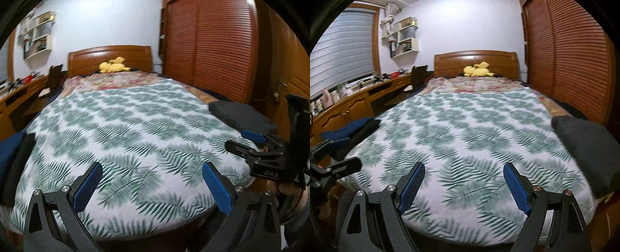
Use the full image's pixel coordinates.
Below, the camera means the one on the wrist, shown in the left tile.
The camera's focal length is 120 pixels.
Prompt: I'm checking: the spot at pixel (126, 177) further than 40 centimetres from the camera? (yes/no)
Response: No.

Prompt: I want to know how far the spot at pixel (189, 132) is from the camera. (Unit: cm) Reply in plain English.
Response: The estimated depth of the spot at pixel (189, 132) from the camera is 43.6 centimetres.

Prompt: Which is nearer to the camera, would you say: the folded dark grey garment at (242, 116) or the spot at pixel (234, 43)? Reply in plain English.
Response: Looking at the folded dark grey garment at (242, 116) and the spot at pixel (234, 43), what sits nearer the lens is the folded dark grey garment at (242, 116).

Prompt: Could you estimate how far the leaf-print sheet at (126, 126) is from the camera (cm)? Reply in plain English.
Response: The range from the camera to the leaf-print sheet at (126, 126) is 45.6 centimetres.

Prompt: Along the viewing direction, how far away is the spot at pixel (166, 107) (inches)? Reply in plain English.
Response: In camera coordinates, the spot at pixel (166, 107) has a depth of 24.5 inches.

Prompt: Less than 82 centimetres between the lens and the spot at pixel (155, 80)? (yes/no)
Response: No.

